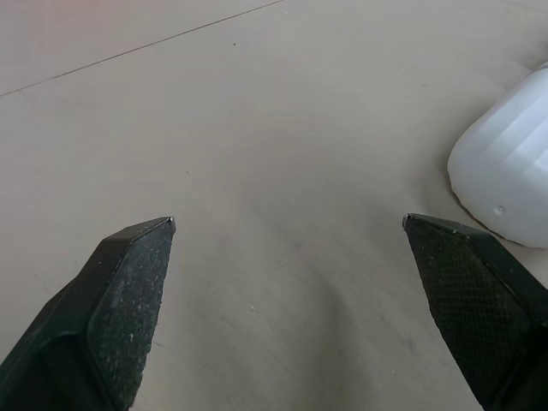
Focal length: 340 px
The real-world distance between the spot at pixel (480, 372) and the spot at pixel (169, 220) is approximately 3 inches.
The spot at pixel (480, 372) has a depth from the camera of 3 inches.
The estimated distance from the spot at pixel (37, 334) to the spot at pixel (505, 119) is 7 inches.
The segment joining the spot at pixel (291, 169) and the spot at pixel (306, 392) has a length of 4 inches.
Between the spot at pixel (37, 334) and the spot at pixel (306, 392), the object deeper in the scene is the spot at pixel (306, 392).
